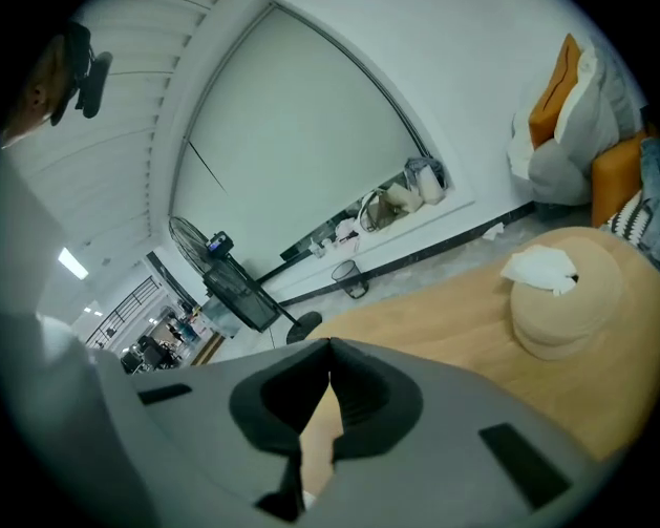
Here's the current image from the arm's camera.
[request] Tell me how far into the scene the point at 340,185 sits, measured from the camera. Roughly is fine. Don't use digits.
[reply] one hundred twenty-one centimetres
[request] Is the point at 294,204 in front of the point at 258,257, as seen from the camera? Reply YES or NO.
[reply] YES
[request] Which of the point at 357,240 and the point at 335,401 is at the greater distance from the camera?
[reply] the point at 357,240
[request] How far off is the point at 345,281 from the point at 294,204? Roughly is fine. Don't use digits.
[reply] eighty-five centimetres
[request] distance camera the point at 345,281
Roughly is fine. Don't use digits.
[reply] one hundred twenty-nine centimetres
